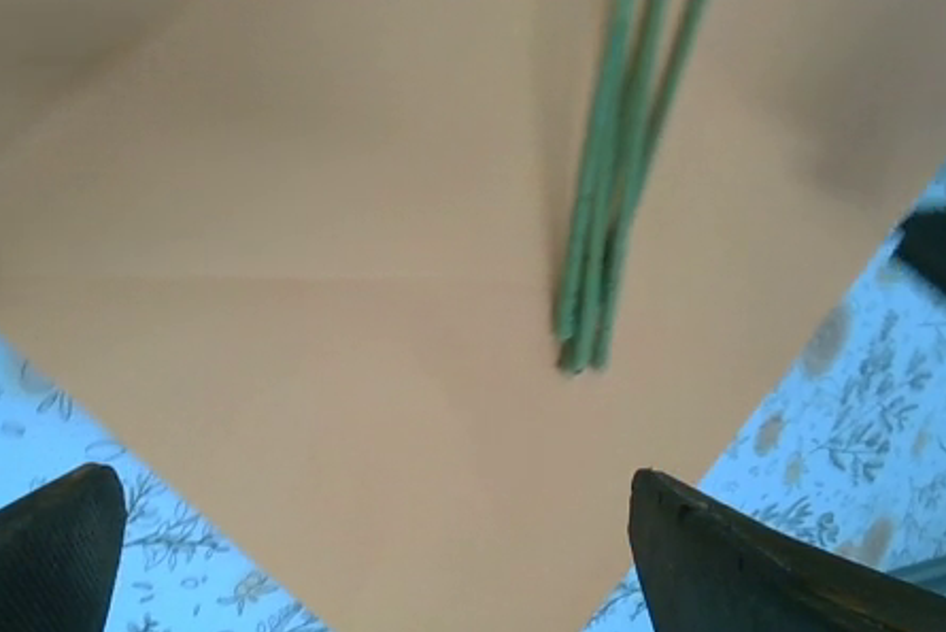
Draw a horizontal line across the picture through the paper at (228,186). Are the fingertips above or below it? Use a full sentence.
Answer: The fingertips appear below the paper at (228,186) in the picture.
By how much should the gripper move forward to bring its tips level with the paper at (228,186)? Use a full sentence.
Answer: The axial distance from the jaws to the paper at (228,186) is 9.0 cm.
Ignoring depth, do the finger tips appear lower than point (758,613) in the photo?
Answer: No.
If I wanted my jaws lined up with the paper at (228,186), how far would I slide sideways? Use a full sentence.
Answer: Compared with the fingertips, the paper at (228,186) sits off to the side by 3.7 cm left.
